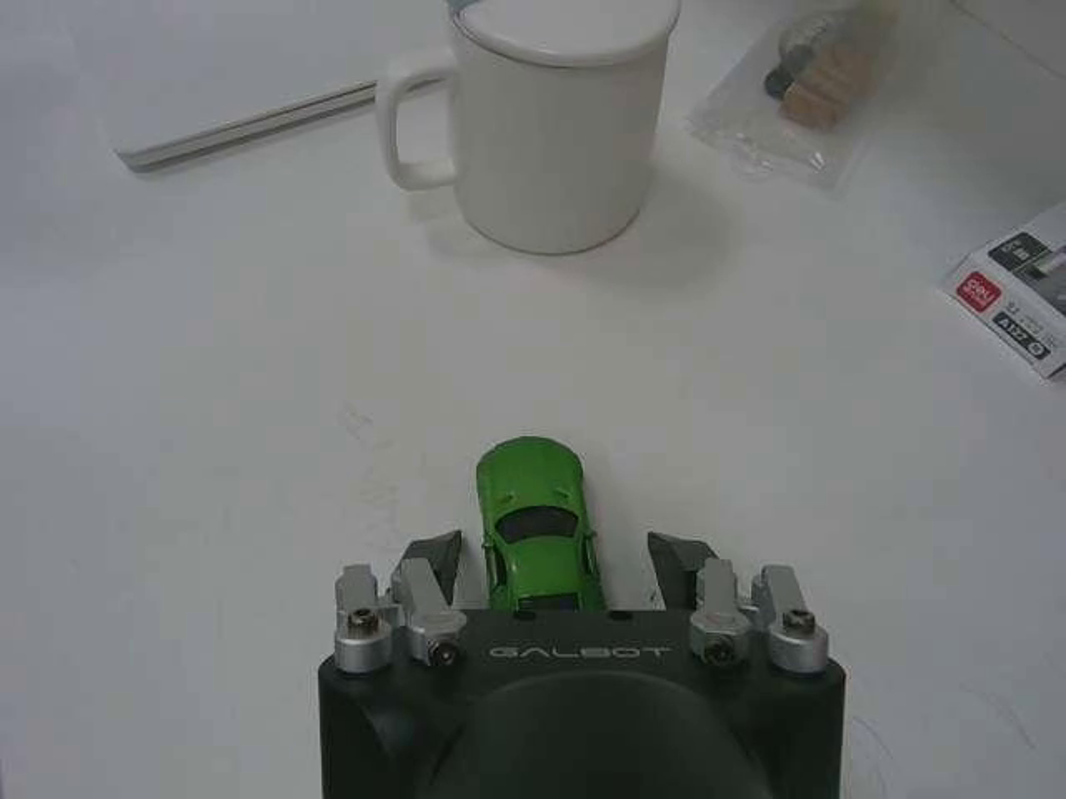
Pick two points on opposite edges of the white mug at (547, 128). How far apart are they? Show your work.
Real span ≈ 11.1 cm
Edge pixels: (378, 128), (657, 128)
Span in pixels = 657 - 378 = 279 px
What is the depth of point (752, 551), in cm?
23.0
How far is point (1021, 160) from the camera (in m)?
0.337
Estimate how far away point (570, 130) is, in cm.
24.2
